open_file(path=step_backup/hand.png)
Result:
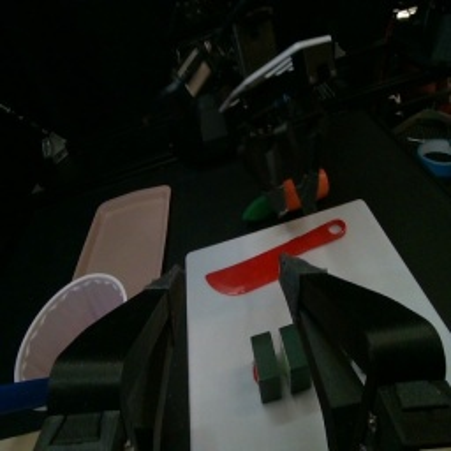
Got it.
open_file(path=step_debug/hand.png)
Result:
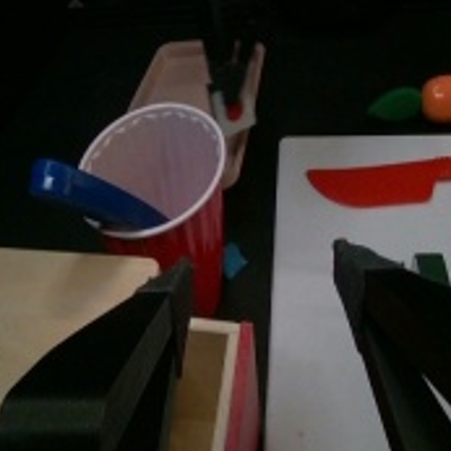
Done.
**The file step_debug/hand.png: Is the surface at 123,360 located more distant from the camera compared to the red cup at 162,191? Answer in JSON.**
{"result": false}

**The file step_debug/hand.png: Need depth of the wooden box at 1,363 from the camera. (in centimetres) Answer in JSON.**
{"result_cm": 18.8}

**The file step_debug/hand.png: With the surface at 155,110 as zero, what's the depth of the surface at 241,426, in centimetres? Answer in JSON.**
{"result_cm": -9.5}

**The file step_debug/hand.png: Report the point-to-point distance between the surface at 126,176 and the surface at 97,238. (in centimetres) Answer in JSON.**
{"result_cm": 9.2}

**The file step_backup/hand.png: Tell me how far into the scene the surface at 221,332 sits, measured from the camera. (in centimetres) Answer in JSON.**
{"result_cm": 30.0}

